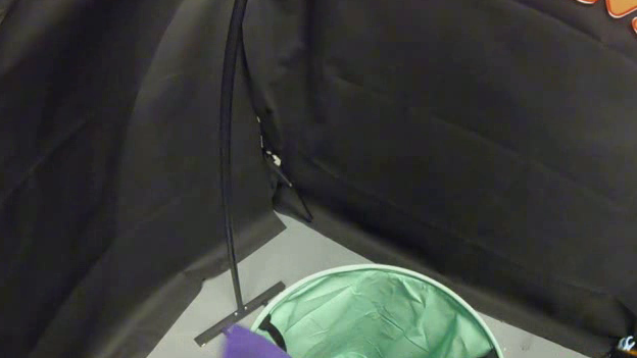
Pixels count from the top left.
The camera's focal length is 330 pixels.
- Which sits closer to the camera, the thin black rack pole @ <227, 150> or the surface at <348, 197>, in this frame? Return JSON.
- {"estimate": "thin black rack pole @ <227, 150>"}
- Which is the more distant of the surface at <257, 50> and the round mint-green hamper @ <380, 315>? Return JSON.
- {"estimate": "surface at <257, 50>"}
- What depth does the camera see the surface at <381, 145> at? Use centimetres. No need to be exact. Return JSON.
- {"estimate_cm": 88}
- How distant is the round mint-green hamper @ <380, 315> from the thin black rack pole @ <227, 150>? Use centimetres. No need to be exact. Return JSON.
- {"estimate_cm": 45}
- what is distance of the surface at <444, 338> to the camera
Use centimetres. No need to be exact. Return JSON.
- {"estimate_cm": 47}
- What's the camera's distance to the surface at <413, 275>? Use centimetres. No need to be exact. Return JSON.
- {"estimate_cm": 47}
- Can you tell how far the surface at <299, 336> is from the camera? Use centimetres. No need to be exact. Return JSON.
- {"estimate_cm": 50}
